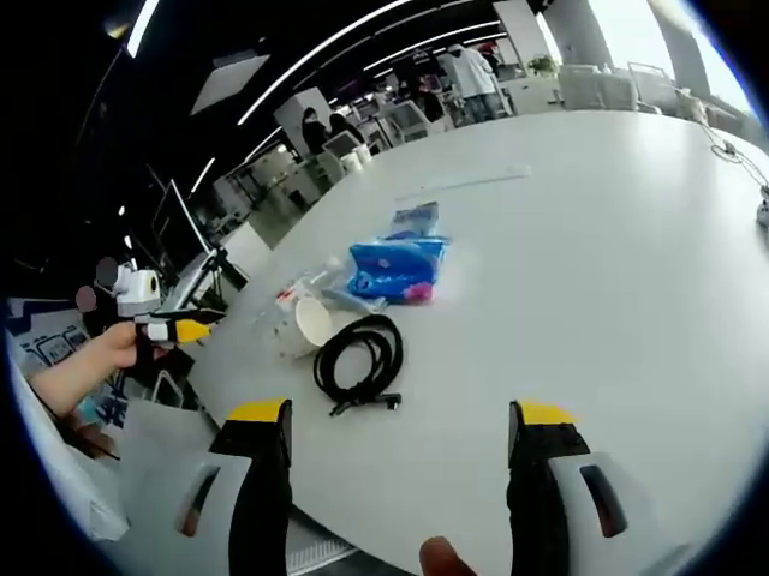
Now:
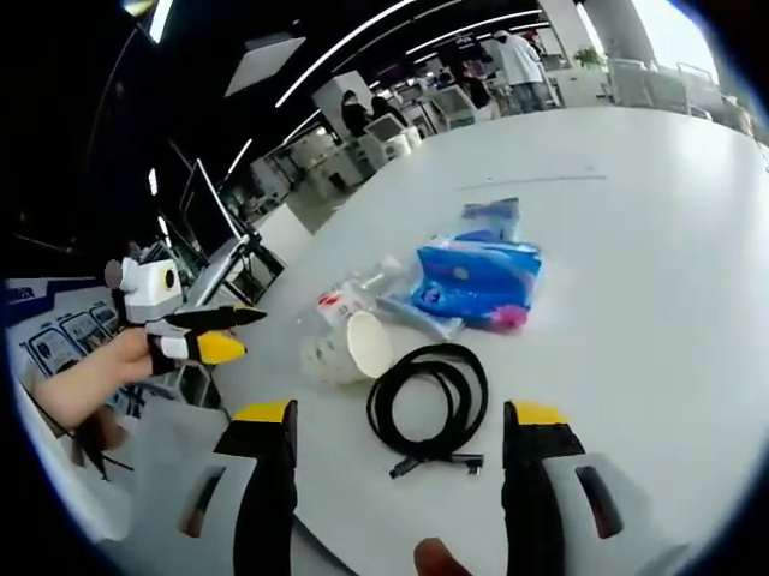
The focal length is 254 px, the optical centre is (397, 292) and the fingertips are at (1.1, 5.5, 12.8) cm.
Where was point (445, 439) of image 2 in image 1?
[370, 384]
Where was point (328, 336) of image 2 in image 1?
[283, 318]
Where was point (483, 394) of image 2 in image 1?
[398, 349]
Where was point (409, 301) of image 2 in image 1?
[346, 290]
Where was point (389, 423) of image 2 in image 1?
[331, 379]
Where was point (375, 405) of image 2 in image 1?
[320, 367]
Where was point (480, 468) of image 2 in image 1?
[397, 404]
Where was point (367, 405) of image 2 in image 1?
[313, 367]
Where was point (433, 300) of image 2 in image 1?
[364, 286]
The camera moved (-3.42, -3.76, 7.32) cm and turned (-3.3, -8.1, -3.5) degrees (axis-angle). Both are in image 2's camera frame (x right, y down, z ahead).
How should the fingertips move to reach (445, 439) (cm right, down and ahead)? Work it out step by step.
Same point in image 1: (370, 384)
Lens distortion: too large to triangulate
Depth ~ 16.7 cm
Right of the camera ~ 3.6 cm
Down from the camera ~ 11.2 cm
From the fingertips = (right, down, depth) - fingertips = (3.6, 11.2, 16.7) - (1.1, 5.5, 12.8) = (2.5, 5.7, 3.9) cm
Would closing now pinch that exact spot? no
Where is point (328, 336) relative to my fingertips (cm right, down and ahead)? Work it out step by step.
Same point in image 1: (283, 318)
Lens distortion: small
Without the rotation = (283, 318) rotated by (3.3, 8.1, 3.5) degrees = (323, 297)
Shift in y = 297 - 336 = -39 px
Pixels from centre = 297 - 292 = 5 px
Depth = (focal length * move down - pixels from centre * move ahead) / shift = (254 * (-3.76) - 5 * 7.32) / (-39) = (-955.04 - 36.6) / (-39) = -991.64 / (-39) = 25.4 cm
Right of the camera ~ -7.1 cm
Down from the camera ~ 4.5 cm
From the fingertips = (right, down, depth) - fingertips = (-7.1, 4.5, 25.4) - (1.1, 5.5, 12.8) = (-8.2, -1.0, 12.6) cm
Would closing now pinch that exact spot? no
